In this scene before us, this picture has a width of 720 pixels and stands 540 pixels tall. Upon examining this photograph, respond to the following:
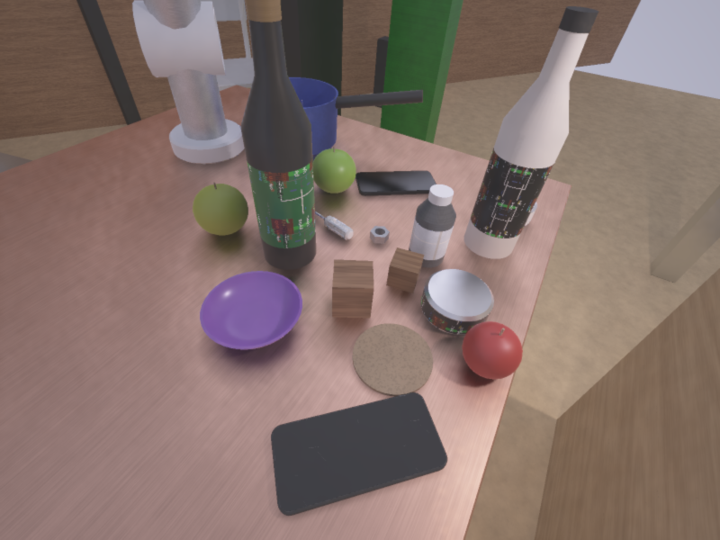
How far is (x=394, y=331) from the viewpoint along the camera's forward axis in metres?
0.431

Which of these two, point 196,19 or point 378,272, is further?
point 196,19

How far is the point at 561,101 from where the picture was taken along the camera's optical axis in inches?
15.52

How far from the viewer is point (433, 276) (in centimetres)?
45.6

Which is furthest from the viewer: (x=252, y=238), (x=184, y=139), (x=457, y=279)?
(x=184, y=139)

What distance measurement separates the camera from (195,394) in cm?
36.7

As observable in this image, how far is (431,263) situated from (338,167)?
0.222 m

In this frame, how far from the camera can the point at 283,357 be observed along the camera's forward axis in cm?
40.3

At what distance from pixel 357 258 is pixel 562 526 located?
31.84 inches

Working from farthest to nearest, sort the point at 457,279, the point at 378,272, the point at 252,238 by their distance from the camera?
the point at 252,238 > the point at 378,272 > the point at 457,279

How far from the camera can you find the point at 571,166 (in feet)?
7.781

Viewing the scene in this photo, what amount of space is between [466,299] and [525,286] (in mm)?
124

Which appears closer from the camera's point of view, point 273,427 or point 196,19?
point 273,427

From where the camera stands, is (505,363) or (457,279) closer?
(505,363)

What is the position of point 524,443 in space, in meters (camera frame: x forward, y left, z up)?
(1.099, -0.501, -0.529)

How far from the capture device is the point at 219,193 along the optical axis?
50.0 cm

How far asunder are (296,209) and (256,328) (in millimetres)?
150

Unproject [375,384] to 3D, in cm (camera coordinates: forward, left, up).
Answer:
(38.1, -1.7, -12.2)

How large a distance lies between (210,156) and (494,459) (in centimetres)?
109.6

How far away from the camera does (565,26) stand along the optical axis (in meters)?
0.357

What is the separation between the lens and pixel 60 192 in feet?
1.958

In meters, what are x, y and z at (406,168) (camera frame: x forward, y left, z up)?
(0.714, -0.092, 0.201)

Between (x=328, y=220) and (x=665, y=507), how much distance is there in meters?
0.667
